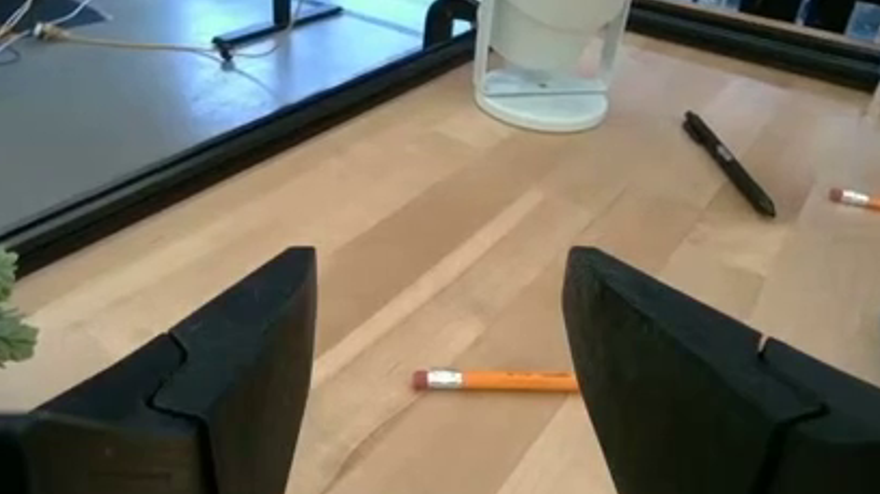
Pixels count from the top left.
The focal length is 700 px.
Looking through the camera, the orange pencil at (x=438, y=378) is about thirty centimetres away.
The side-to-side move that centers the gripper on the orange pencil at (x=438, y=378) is two centimetres to the right.
